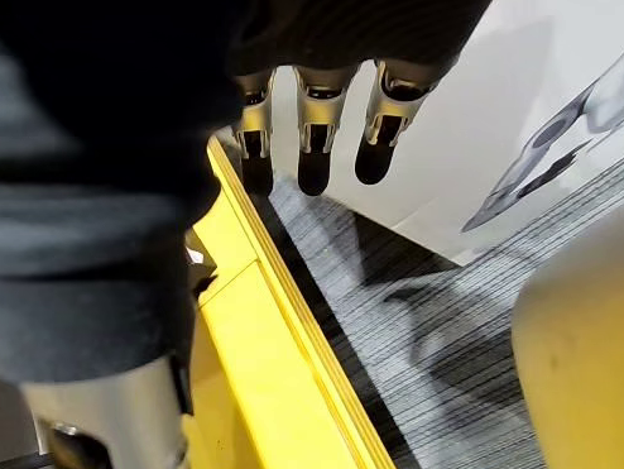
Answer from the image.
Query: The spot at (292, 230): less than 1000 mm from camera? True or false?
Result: True
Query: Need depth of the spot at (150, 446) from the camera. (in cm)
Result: Roughly 6.4 cm from the viewpoint.
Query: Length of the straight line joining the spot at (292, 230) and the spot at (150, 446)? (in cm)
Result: My estimate is 64.2 cm.
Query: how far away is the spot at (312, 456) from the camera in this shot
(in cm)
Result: Estimated at 42.6 cm.
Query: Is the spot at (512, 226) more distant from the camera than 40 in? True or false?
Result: False
